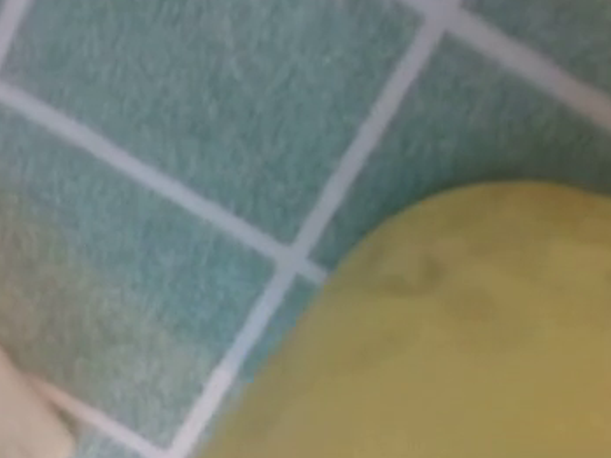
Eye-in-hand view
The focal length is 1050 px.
measured depth of point (72,180) = 0.16 m
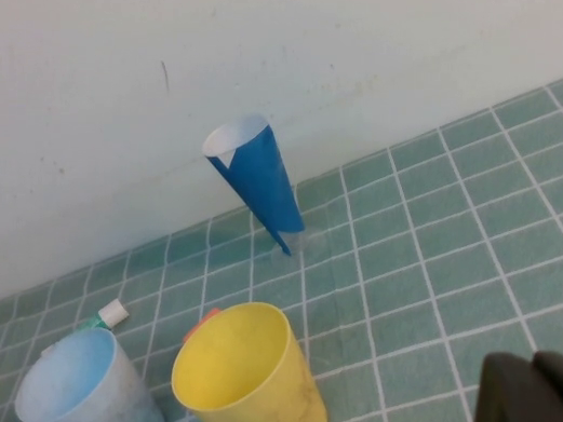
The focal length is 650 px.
measured depth of point (425,368) = 0.41 m
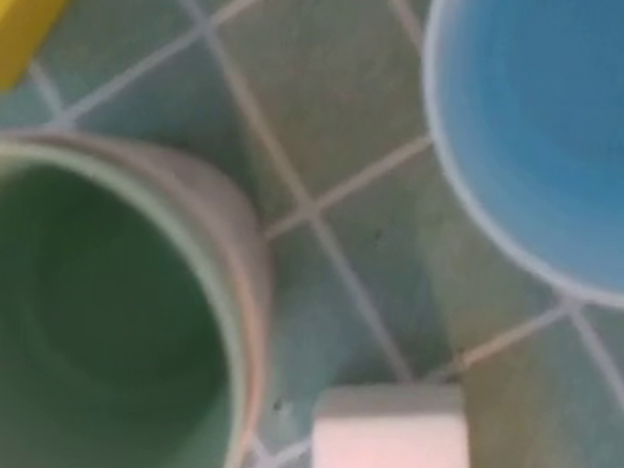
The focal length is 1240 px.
measured depth of point (403,298) = 0.29 m
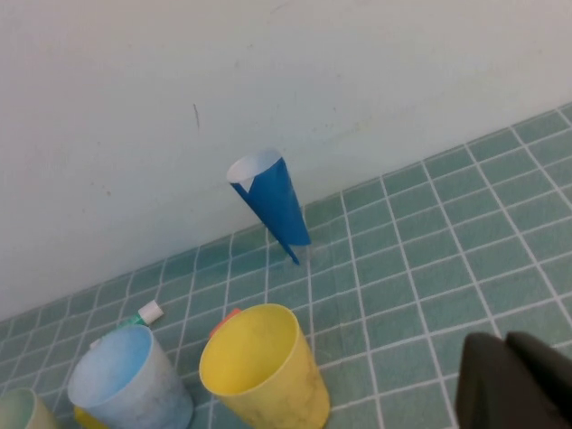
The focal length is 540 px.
measured depth of point (507,135) = 0.58 m
